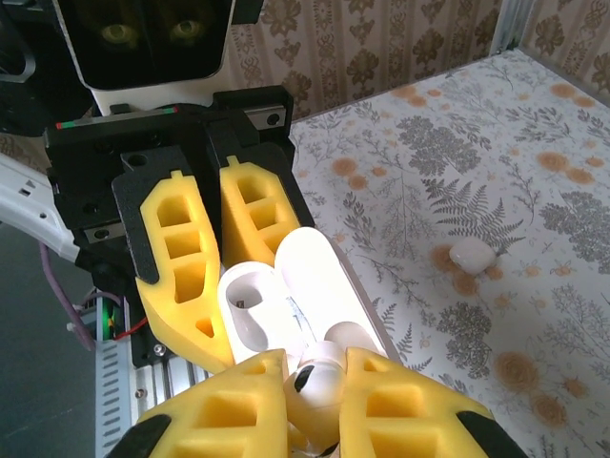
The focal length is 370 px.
- Tell me how far into the scene pixel (60, 66) sits, measured from the camera. No need to be exact.
- about 21cm
- What is the distance between the camera and pixel (170, 373)? No need to be exact.
- about 43cm
- Depth of pixel (432, 14) from the viewer? No need to be exact.
- about 69cm
- How big is the depth gap between pixel (159, 377) and pixel (295, 374)? No need to be exact.
- about 35cm
- which one closer to camera, pixel (112, 391) or pixel (595, 26)?
- pixel (112, 391)
